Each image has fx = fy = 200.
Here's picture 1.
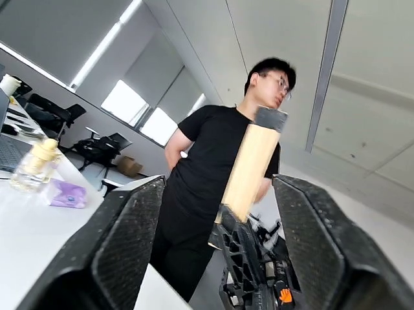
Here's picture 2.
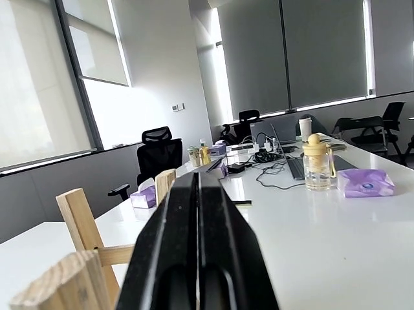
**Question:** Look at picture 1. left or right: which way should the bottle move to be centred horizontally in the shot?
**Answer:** right

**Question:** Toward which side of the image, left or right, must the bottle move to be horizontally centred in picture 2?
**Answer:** left

